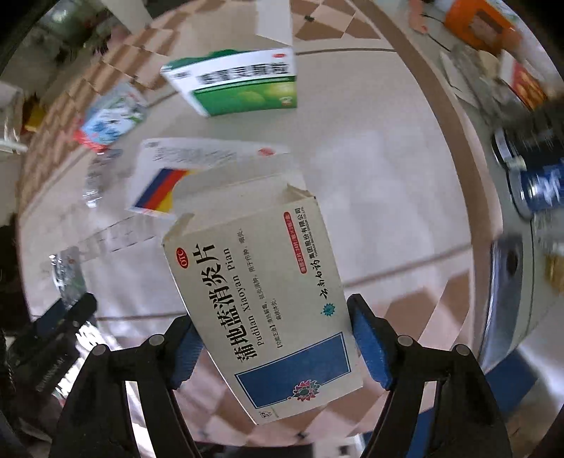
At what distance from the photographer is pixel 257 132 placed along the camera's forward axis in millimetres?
252

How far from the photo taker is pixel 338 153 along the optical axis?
9.50 inches

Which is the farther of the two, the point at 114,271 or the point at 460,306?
the point at 114,271

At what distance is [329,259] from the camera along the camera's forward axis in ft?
0.31

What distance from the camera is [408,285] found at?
22.5cm

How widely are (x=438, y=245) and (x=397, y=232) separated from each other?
0.07 meters

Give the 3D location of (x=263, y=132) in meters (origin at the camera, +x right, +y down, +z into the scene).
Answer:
(-0.021, -0.135, 0.251)

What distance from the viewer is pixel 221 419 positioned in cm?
21.8

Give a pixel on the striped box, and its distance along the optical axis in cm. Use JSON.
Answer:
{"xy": [158, 187], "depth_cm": 26.0}

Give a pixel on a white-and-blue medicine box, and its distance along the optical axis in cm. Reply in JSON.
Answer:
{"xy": [267, 307], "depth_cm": 9.1}

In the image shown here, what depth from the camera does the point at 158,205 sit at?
25.9 cm

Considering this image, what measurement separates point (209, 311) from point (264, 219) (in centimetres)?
4.6

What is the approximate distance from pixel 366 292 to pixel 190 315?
0.20 meters

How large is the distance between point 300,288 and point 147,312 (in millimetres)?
273

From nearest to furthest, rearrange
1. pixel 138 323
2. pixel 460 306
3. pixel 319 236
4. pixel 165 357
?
pixel 165 357 → pixel 319 236 → pixel 460 306 → pixel 138 323

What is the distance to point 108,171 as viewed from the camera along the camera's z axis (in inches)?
10.74

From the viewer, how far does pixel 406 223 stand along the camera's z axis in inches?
9.05

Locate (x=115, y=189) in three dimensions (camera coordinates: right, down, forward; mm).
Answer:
(-266, -81, 270)

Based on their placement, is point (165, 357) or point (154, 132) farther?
point (154, 132)
